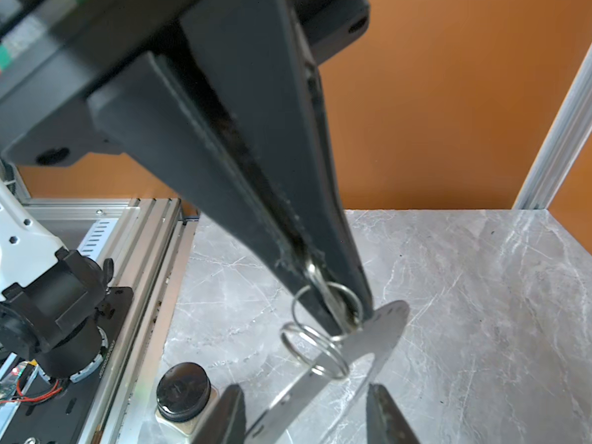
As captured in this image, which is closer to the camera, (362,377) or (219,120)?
(219,120)

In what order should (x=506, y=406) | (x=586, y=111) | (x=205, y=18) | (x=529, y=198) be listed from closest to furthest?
(x=205, y=18)
(x=506, y=406)
(x=586, y=111)
(x=529, y=198)

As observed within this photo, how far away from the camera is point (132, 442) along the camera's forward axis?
0.362 metres

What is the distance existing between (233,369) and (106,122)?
0.392m

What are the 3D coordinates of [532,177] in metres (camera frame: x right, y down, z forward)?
(0.479, -0.086, 0.659)

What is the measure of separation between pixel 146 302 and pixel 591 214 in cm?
75.7

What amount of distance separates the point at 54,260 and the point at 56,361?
10.9 cm

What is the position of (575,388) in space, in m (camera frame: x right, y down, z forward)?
(0.343, 0.190, 0.406)

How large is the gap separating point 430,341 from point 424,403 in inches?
3.20

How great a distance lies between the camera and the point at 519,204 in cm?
69.8

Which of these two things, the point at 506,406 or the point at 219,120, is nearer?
the point at 219,120

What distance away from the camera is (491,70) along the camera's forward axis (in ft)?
1.760

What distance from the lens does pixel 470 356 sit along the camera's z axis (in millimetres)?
433

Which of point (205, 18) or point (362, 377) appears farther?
point (362, 377)

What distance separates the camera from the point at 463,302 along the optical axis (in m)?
0.496

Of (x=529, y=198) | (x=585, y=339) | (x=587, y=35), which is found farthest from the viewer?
(x=529, y=198)

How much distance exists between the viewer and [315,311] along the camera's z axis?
0.088m

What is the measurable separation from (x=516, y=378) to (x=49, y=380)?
1.793 feet

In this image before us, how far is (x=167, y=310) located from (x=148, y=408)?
5.23 inches

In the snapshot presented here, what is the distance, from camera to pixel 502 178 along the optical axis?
0.665 metres

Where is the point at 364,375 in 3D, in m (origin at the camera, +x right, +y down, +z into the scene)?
(0.084, 0.174, 0.412)

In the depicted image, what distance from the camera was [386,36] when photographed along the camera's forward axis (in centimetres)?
50.0

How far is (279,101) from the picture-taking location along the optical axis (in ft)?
0.224
